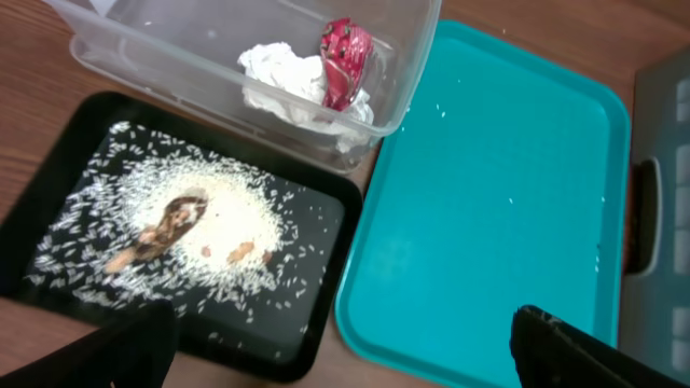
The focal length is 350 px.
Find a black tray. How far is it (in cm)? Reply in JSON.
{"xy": [314, 314], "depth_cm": 33.4}
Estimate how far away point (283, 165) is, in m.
0.36
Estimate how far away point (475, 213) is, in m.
0.39
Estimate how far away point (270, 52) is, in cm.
34.3
